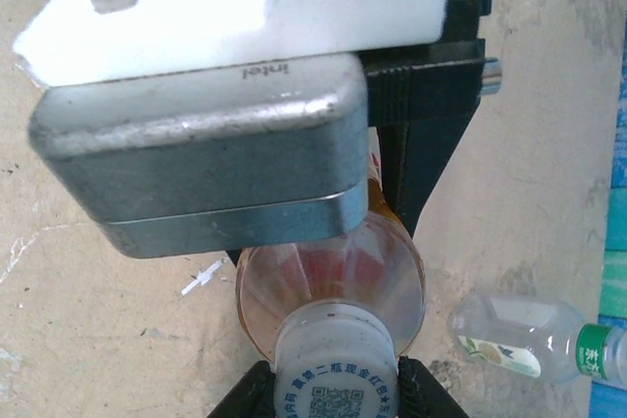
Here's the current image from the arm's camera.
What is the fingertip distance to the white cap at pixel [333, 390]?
Approximately 0.7 centimetres.

